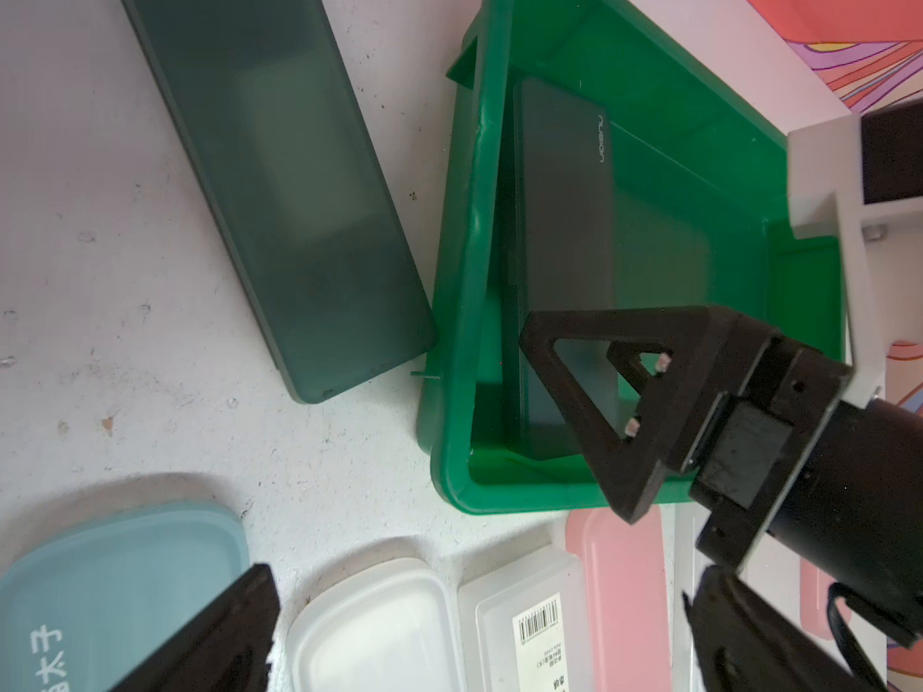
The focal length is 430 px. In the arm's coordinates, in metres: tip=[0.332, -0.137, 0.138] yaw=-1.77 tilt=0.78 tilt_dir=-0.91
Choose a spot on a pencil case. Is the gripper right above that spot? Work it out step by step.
Pencil case: pixel (559, 233)
Where the gripper would land: (337, 483)
Offset right in the image ~ 0.109 m
Offset up in the image ~ 0.120 m
Image right, in the arm's axes = (cos(yaw), sin(yaw)) = (cos(-1.77), sin(-1.77)) = (-0.198, -0.980)
Image up, in the arm's axes = (-sin(yaw), cos(yaw)) = (0.980, -0.198)
Move = offset right * image right + offset up * image up = 0.109 * (-0.198, -0.980) + 0.120 * (0.980, -0.198) = (0.096, -0.131) m
Target = tip + move = (0.332, -0.137) + (0.096, -0.131) = (0.428, -0.268) m
Length of the move = sqrt(0.096**2 + (-0.131)**2) = 0.162 m
Lined up (within 0.02 m)? 0.162 >= 0.02, so no
